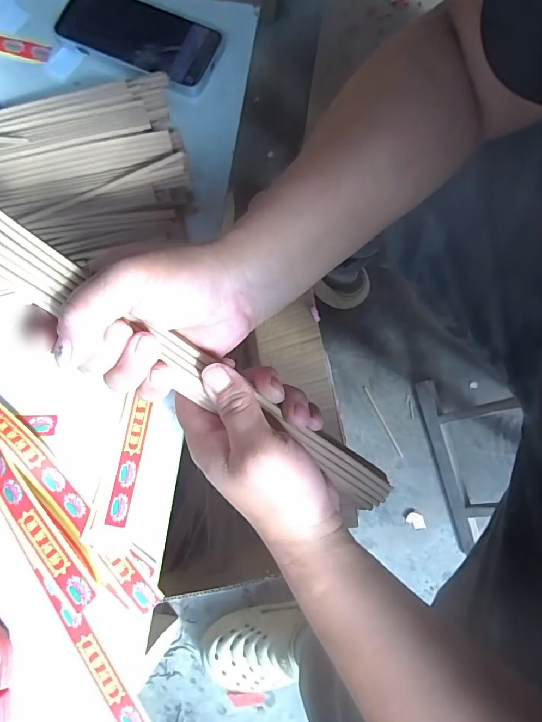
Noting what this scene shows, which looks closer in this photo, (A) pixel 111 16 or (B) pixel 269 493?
(B) pixel 269 493

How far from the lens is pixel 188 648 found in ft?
2.266

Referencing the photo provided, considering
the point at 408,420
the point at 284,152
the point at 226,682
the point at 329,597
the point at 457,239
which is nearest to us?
the point at 329,597

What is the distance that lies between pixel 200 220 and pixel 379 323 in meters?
0.523

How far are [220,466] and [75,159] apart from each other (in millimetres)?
297

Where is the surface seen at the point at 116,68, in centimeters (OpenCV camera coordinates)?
(-15.4, -28.9, 43.4)

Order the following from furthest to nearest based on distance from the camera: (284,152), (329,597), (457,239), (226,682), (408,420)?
1. (284,152)
2. (408,420)
3. (226,682)
4. (457,239)
5. (329,597)

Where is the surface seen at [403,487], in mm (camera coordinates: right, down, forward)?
(245, 236, 780)

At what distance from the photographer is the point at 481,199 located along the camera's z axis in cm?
39.1

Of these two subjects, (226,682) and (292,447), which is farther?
(226,682)

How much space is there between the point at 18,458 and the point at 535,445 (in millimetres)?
466

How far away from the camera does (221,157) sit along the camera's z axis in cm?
42.5

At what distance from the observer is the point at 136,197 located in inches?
14.75

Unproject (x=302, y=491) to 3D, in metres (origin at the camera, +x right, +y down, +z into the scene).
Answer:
(0.018, 0.074, 0.234)

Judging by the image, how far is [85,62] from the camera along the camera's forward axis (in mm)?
436

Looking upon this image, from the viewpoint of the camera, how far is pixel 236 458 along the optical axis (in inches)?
9.05

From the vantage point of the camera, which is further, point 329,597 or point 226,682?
point 226,682

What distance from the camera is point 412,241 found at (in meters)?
0.418

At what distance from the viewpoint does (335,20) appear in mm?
1025

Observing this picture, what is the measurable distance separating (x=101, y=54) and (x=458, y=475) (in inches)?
31.45

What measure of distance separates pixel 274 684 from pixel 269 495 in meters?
0.603

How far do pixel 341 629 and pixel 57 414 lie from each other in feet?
0.906

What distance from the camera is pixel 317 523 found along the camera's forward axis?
23.8 centimetres
